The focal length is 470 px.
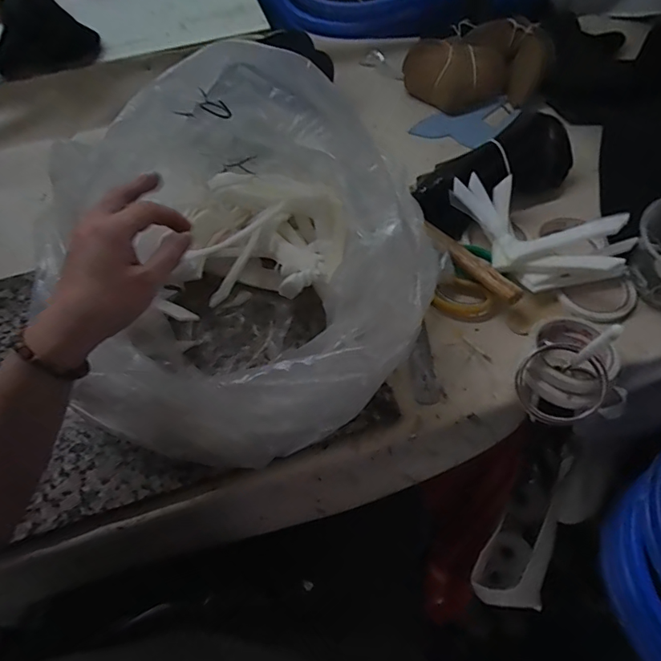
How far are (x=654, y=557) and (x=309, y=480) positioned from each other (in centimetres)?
32.9

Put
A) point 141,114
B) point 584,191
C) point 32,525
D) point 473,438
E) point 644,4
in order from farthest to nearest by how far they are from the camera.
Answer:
point 644,4, point 584,191, point 473,438, point 32,525, point 141,114

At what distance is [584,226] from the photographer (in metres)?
0.546

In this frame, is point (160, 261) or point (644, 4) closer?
point (160, 261)

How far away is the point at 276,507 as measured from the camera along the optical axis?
50.0cm

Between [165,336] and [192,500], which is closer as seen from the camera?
[192,500]

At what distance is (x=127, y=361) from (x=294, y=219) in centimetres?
27.2

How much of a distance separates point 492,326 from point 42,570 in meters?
0.542

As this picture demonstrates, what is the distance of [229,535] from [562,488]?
0.434m

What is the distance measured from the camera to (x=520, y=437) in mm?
572

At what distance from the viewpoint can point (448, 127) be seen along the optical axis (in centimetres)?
74.3

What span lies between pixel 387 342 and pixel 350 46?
2.138 ft

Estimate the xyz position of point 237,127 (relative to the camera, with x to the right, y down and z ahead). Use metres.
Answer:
(-0.103, -0.226, 0.520)

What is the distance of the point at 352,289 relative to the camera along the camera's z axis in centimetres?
40.2

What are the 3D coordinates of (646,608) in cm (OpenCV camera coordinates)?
(30.4, 26.7, 45.1)

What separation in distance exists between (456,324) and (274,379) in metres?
0.261

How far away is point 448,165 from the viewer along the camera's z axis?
0.617 meters

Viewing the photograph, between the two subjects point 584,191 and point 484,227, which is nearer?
point 484,227

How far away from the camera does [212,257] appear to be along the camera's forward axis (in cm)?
52.3

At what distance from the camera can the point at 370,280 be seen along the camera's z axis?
0.386m

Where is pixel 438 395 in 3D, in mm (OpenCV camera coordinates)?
(120, 72, 520)

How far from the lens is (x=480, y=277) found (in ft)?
1.838

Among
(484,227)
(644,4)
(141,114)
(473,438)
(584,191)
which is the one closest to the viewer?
(141,114)
